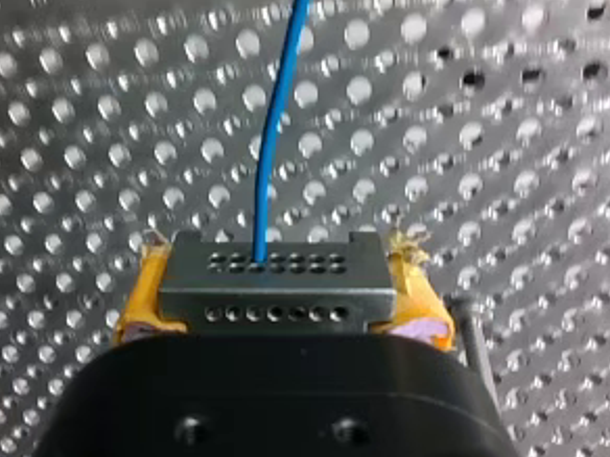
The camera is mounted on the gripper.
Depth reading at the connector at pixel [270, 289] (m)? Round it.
The camera is 0.11 meters from the connector at pixel [270, 289].

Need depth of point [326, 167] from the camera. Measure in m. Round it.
Maybe 0.25 meters.

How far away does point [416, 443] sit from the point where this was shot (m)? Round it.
0.07 meters.

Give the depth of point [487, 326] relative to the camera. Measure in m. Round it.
0.27 meters.

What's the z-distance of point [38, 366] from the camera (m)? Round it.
I'd say 0.31 meters.

